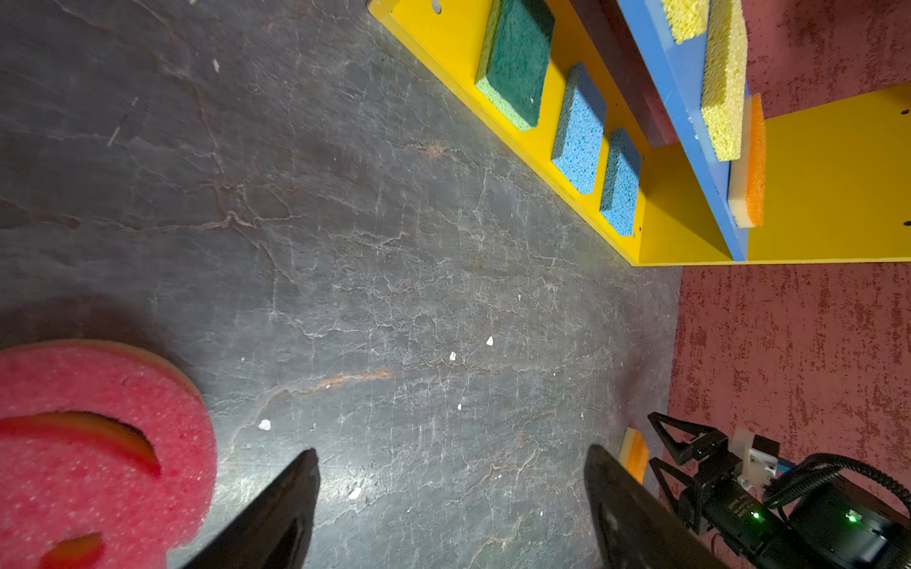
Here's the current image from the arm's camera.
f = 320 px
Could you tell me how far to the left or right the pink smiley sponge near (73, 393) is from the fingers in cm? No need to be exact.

Left by 13cm

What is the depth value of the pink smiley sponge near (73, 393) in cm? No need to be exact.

11cm

